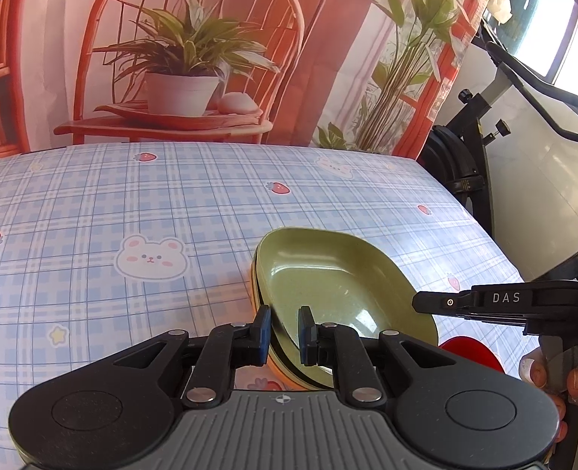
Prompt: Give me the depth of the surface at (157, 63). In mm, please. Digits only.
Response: 386

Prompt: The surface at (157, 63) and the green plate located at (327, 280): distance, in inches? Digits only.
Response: 17.8

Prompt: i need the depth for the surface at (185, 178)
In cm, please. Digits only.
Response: 32.0

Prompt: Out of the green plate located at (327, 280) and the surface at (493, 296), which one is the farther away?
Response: green plate located at (327, 280)

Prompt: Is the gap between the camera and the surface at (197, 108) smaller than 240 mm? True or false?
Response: False.

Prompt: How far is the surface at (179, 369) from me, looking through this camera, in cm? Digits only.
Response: 7.5

